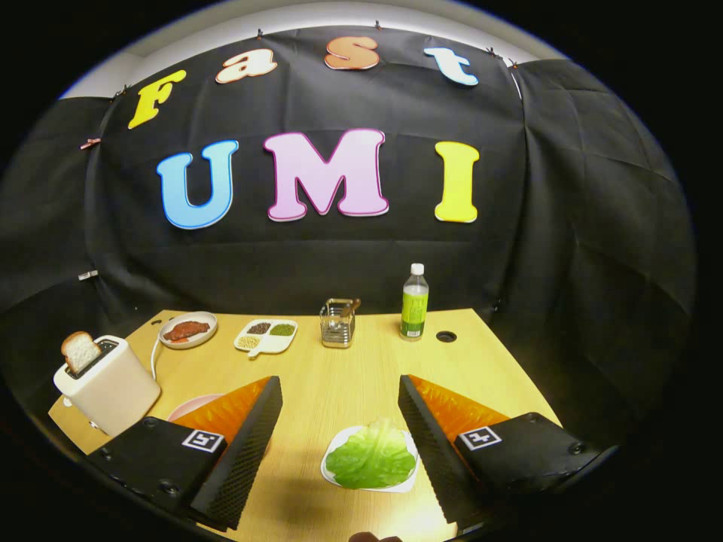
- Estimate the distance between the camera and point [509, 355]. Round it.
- about 50 centimetres
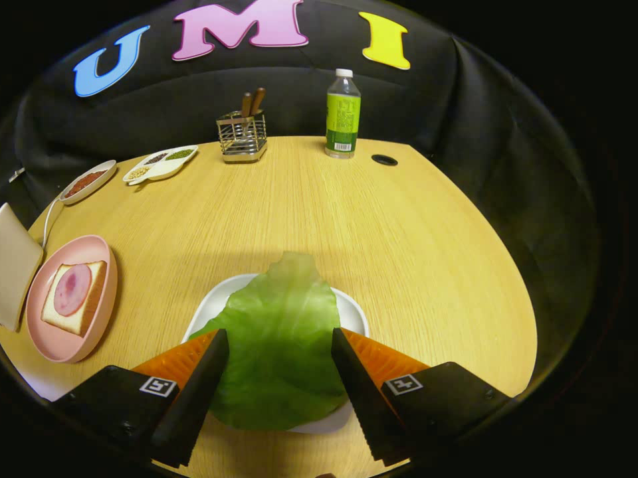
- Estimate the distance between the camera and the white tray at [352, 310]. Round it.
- about 17 centimetres
